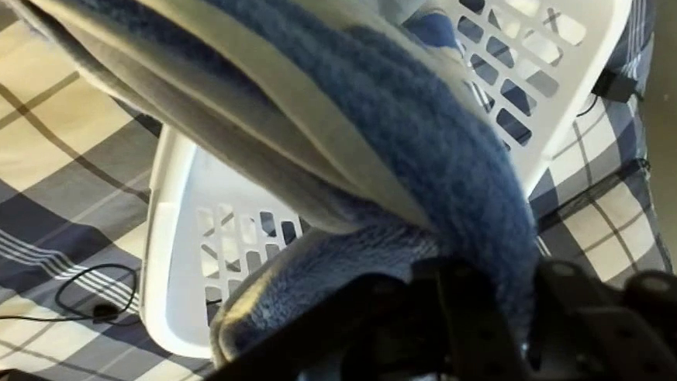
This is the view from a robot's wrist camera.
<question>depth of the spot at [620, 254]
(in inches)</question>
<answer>The spot at [620, 254] sits about 47 in away.</answer>
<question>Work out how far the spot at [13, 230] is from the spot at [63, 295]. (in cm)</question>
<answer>About 16 cm.</answer>
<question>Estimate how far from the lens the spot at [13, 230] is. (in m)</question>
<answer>The depth is 0.76 m.</answer>
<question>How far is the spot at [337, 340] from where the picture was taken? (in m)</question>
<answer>Roughly 0.10 m.</answer>
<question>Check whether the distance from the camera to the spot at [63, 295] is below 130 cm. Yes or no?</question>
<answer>Yes</answer>
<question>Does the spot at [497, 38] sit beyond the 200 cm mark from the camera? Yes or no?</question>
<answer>No</answer>
